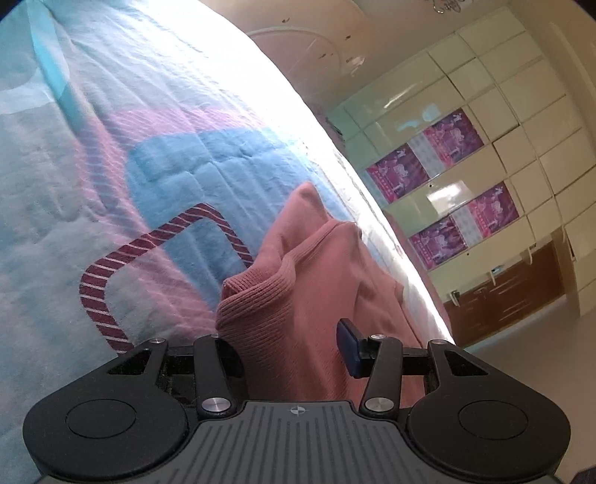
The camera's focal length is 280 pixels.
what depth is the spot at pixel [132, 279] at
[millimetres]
115 mm.
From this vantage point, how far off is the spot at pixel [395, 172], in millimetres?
2419 mm.
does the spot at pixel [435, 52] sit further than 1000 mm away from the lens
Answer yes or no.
Yes.
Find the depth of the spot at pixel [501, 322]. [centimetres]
295.8 cm.
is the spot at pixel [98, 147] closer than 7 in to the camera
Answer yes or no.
Yes.
